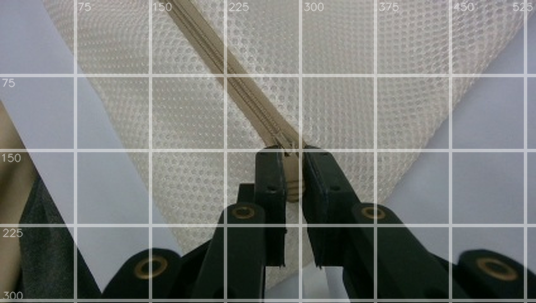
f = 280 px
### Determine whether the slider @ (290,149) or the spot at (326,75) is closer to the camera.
the slider @ (290,149)

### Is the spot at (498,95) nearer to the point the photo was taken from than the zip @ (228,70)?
no

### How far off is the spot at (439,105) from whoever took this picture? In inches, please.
5.3 in

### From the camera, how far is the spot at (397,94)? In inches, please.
5.4 in

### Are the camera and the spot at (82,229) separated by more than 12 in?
no

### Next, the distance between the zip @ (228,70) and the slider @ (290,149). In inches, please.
1.7 in

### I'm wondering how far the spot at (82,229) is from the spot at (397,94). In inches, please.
7.2 in

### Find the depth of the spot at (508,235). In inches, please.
4.8 in

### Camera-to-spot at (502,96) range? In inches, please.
5.6 in

